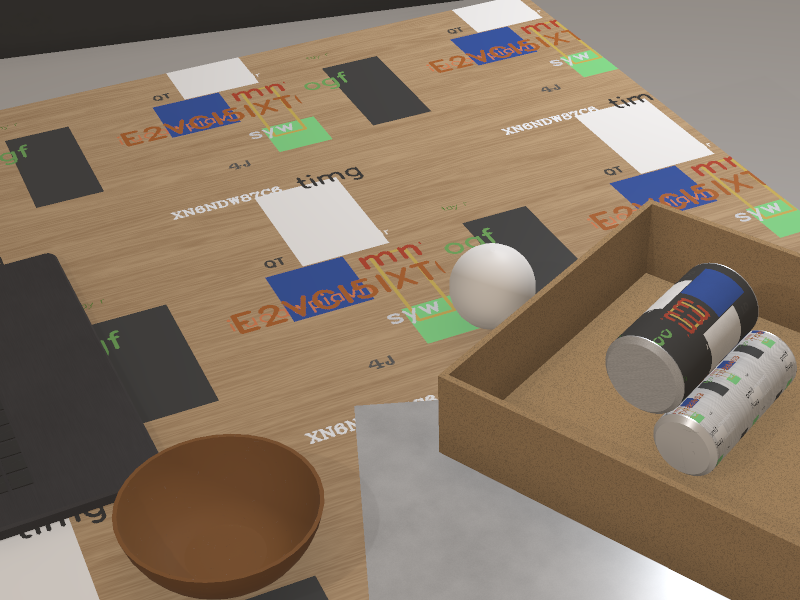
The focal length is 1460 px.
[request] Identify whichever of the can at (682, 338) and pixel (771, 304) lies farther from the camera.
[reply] pixel (771, 304)
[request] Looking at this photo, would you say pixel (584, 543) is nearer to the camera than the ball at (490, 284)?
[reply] yes
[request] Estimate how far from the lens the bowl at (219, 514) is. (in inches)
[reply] around 41.6 inches
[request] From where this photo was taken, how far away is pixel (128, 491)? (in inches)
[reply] around 40.0 inches
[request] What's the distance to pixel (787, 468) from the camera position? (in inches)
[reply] around 42.5 inches
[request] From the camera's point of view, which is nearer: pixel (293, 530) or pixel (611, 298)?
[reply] pixel (293, 530)
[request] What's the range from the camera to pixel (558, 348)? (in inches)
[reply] around 47.3 inches
